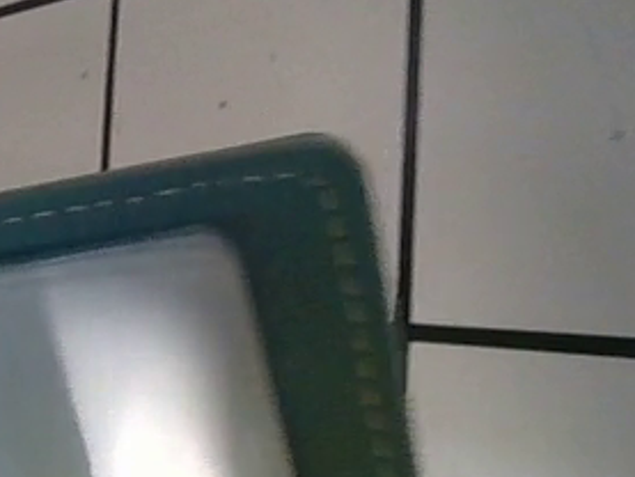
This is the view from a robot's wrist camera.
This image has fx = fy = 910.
How far into the scene is the spot at pixel (228, 10), counting from the camera?
[1] 37.6 cm
[2] 24.4 cm
Answer: 2
Is the camera closer to the spot at pixel (216, 248) than to the spot at pixel (500, 95)?
[1] Yes
[2] No
Answer: 1
Of the spot at pixel (484, 168) and the spot at pixel (234, 416), which is a longer way from the camera?
[1] the spot at pixel (484, 168)
[2] the spot at pixel (234, 416)
Answer: 1
Range to the spot at pixel (24, 452)?
[1] 17.5 cm
[2] 4.5 cm
[3] 8.8 cm
[4] 34.6 cm
Answer: 3
